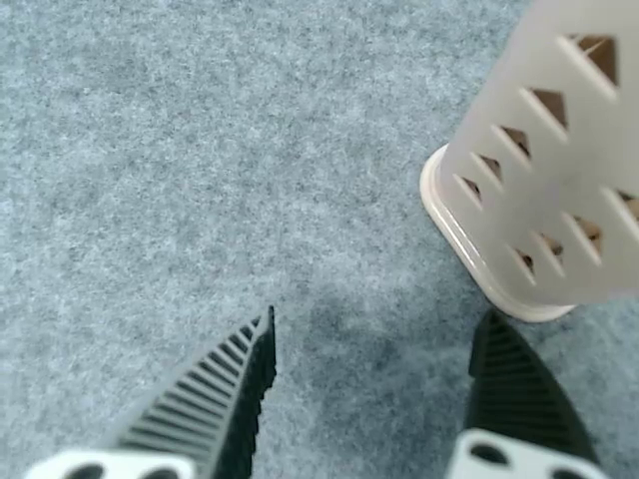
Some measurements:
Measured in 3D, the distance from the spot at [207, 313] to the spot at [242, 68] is 3 in.
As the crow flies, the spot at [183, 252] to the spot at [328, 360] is 2 in.
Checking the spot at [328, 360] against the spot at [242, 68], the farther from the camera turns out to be the spot at [242, 68].
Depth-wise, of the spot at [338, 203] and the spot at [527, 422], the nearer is the spot at [527, 422].
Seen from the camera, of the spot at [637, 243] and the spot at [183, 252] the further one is the spot at [183, 252].
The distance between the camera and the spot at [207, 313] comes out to 6 in.
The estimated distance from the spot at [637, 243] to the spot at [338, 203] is 3 in.
